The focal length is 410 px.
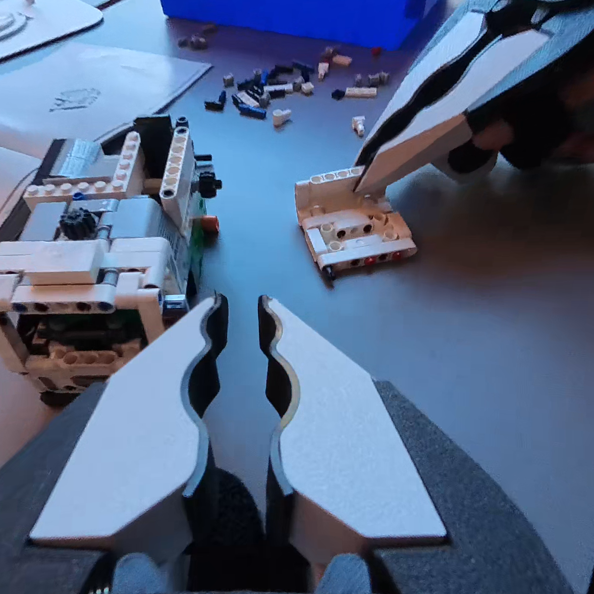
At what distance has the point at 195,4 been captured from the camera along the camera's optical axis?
456mm

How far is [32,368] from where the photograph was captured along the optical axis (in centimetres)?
15.6

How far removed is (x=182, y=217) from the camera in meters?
0.189

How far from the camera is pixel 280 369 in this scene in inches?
4.01

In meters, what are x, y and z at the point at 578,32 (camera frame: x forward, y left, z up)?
(0.200, -0.113, 0.106)

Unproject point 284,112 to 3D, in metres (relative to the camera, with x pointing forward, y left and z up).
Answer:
(0.332, 0.013, 0.137)

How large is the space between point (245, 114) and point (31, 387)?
0.265m

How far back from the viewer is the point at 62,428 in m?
0.075

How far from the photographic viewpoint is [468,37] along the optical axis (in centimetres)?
24.6

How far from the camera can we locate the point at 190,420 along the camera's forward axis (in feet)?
0.263

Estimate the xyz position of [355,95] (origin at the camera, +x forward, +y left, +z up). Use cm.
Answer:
(35.9, -4.2, 15.7)

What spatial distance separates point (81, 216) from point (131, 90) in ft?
0.884

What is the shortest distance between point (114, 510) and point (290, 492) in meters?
0.030

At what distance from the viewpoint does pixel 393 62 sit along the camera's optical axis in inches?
15.72

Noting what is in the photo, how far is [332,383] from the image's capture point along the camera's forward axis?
9.6 centimetres
